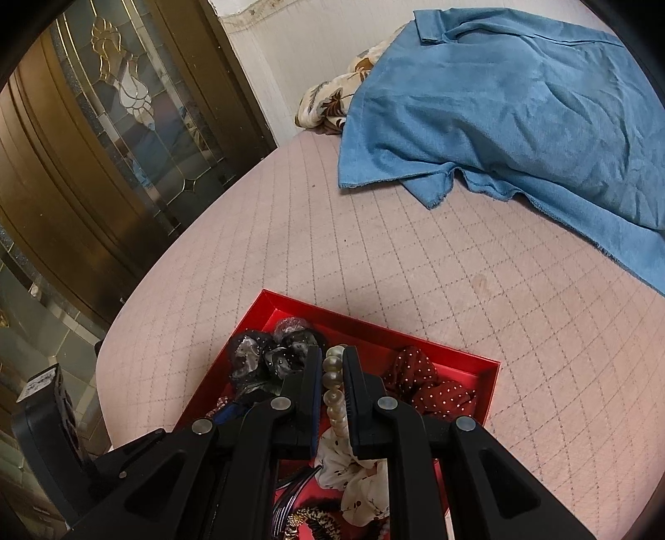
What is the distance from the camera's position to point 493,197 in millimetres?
314

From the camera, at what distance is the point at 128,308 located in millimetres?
403

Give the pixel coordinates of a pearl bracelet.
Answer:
(333, 391)

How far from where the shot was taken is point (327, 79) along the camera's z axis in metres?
0.667

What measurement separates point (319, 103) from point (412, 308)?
52.5 centimetres

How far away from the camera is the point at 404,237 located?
30.8cm

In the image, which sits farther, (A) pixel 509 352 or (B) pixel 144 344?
(B) pixel 144 344

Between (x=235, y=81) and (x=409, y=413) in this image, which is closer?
(x=409, y=413)

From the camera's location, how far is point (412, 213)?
330 mm

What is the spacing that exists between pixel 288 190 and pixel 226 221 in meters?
0.136

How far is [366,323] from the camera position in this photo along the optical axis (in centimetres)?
21.2

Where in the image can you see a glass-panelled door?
(104, 125)

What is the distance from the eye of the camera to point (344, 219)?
0.359 meters

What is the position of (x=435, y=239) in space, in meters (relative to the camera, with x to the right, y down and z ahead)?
(0.134, -0.058, 0.293)

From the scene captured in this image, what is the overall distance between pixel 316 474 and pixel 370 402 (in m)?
0.138

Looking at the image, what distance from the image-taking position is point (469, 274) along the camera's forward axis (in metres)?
0.252

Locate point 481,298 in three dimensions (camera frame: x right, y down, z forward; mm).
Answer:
(159, 13, 230)

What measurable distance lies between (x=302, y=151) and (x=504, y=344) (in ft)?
1.809

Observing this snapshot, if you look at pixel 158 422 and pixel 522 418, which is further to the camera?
pixel 158 422
